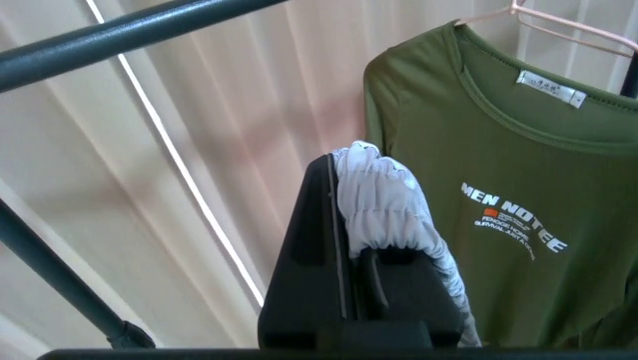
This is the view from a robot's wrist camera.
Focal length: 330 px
true distance the point at [61, 332] to the point at [133, 261]:
8.5 in
the point at [73, 199] distance from the point at [188, 300]:
14.0 in
distance between the point at [433, 101] and the point at [443, 90]:
0.8 in
